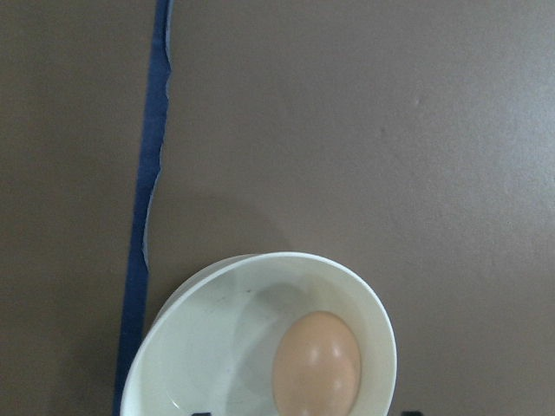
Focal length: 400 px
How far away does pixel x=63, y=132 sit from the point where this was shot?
16.7 centimeters
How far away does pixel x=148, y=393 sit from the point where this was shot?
18.5 centimeters
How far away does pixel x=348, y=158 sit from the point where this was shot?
21.7 centimeters
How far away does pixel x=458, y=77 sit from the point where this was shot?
23.7 centimeters
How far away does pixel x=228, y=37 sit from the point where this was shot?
18.6 centimeters
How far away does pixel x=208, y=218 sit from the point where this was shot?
19.4 centimeters
